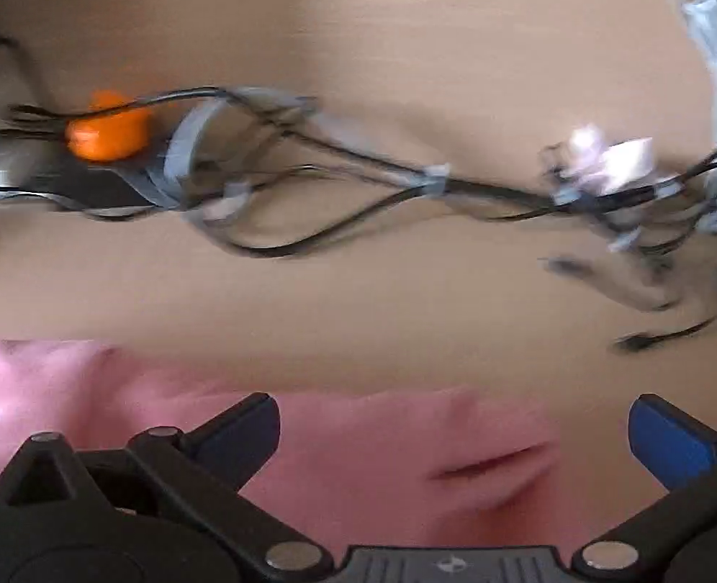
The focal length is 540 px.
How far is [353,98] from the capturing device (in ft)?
1.163

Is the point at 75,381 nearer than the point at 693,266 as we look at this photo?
Yes

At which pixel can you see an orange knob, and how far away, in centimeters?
(111, 129), 34.2 centimeters

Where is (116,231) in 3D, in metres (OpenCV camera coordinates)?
(-0.172, -0.040, 0.350)

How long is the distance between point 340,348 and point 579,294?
0.145 metres

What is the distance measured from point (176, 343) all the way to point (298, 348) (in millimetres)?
65

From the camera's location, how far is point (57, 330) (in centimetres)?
27.5

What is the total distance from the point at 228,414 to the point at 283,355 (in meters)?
0.147

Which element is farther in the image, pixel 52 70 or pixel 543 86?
pixel 52 70

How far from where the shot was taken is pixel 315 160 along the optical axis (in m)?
0.388

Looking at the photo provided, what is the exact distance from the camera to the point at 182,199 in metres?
0.300

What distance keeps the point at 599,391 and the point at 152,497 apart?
223 millimetres

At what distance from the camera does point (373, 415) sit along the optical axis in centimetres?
18.8

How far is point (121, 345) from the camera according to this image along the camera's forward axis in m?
0.267

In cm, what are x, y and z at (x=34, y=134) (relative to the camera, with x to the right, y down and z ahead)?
(-29.6, -13.3, 40.1)

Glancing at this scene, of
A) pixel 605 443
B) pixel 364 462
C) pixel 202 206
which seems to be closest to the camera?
pixel 364 462

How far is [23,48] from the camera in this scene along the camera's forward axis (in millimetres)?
366

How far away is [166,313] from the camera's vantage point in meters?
0.287
